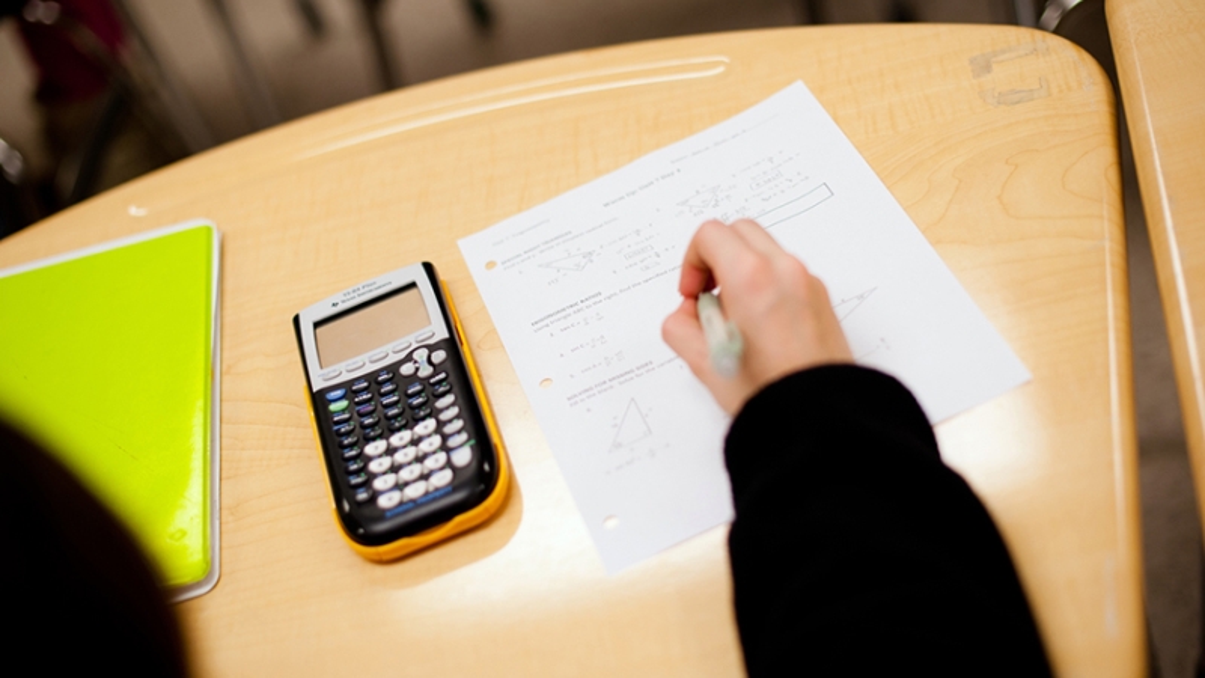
Prompt: Range to the graphing calculator? (in centimeters) Answer in JSON.
Response: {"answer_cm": 50.6}

Prompt: The pen vs the white worksheet paper: is the first one nearer the camera? Answer in JSON.
Response: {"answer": true}

Prompt: What's the range from the camera to the surface at (1003, 124)? (in centimeters) Answer in JSON.
Response: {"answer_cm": 53.4}

Prompt: Estimate how far from the lens the surface at (107, 302) is. (in centimeters) Answer in JSON.
Response: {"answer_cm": 59.0}

Prompt: What's the camera depth reading for the surface at (704, 493)? (in centimeters) Answer in JSON.
Response: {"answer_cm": 46.3}

Prompt: What's the depth of the surface at (808, 570) in this frame? (in centimeters) Answer in JSON.
Response: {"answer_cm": 40.5}

